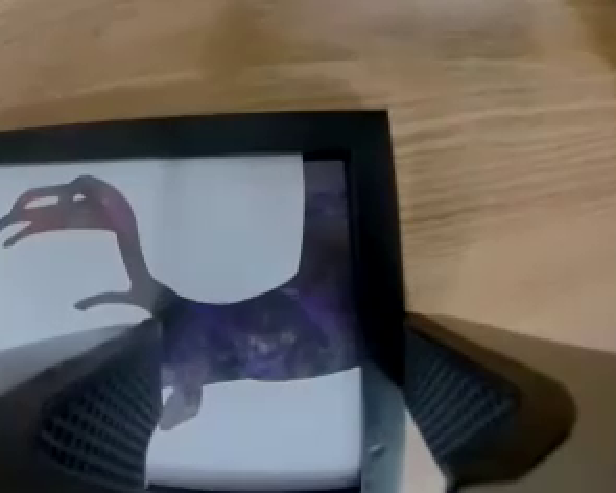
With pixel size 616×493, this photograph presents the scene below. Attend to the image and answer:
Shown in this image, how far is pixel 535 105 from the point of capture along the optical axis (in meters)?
0.12

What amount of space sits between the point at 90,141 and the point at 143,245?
0.04m

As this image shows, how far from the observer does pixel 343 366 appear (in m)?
0.10

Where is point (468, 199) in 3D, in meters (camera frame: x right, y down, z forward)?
(0.066, -0.017, 0.122)

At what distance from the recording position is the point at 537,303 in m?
0.13

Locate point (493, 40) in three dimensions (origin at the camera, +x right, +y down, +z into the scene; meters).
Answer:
(0.094, -0.094, 0.120)

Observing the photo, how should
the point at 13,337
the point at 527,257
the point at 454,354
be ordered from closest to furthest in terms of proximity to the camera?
1. the point at 454,354
2. the point at 13,337
3. the point at 527,257

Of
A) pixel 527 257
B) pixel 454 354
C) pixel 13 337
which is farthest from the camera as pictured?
pixel 527 257

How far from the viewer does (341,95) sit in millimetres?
114

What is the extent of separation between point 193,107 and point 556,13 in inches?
8.11

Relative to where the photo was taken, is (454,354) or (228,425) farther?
(228,425)

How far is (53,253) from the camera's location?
0.09 metres

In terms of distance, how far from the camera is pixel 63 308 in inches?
3.76

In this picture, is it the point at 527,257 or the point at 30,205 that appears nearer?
the point at 30,205

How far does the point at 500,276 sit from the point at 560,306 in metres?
0.04

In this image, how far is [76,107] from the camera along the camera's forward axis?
10.3cm

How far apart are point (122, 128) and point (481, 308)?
151 mm

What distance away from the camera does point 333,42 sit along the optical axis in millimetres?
113

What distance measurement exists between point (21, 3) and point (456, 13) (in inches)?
9.04

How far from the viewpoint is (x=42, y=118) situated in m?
0.10

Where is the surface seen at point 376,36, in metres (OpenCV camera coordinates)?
(0.032, -0.088, 0.114)

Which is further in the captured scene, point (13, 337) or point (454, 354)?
point (13, 337)

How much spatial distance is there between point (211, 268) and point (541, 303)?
0.453 ft
